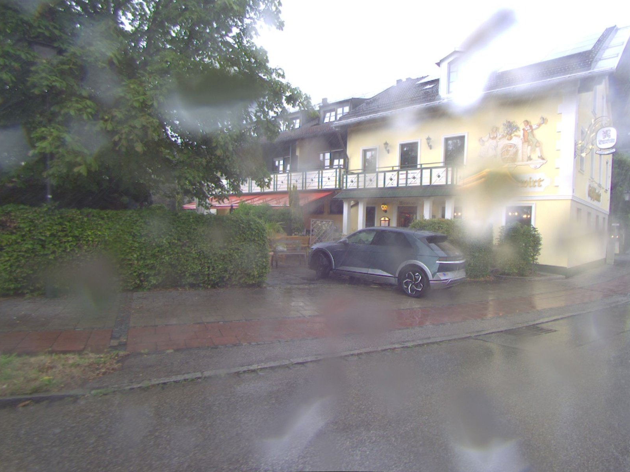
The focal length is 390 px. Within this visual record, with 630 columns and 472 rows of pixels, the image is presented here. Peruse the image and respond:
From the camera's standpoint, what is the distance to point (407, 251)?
30.8 ft

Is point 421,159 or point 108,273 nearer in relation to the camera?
point 108,273

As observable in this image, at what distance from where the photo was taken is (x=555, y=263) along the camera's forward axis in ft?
45.5

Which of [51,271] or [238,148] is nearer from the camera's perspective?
[51,271]

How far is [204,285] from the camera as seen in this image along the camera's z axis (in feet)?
28.9

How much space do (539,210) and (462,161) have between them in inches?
145

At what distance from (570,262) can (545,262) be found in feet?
3.34

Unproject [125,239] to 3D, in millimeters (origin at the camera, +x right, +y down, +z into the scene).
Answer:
(-3739, 66, 7951)

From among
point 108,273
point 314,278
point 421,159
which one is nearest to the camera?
point 108,273

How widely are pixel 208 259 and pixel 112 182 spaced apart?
2.66 meters

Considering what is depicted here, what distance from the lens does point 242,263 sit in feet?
29.7

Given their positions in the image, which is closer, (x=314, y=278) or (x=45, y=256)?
(x=45, y=256)

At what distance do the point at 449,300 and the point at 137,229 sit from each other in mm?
6802

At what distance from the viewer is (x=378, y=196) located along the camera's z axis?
19.2 meters

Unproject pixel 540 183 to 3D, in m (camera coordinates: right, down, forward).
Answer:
(8.52, -1.92, 14.16)

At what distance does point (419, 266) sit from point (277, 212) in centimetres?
1126

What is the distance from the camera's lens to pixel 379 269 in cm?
981

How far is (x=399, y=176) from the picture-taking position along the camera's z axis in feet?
55.4

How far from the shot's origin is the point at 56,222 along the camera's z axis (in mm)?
7427

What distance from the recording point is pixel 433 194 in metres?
17.2

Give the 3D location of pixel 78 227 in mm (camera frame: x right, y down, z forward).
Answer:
(-4456, -152, 7636)

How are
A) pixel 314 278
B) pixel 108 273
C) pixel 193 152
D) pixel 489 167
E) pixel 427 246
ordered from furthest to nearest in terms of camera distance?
pixel 489 167 → pixel 314 278 → pixel 427 246 → pixel 193 152 → pixel 108 273

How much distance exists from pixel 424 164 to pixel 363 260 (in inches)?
299
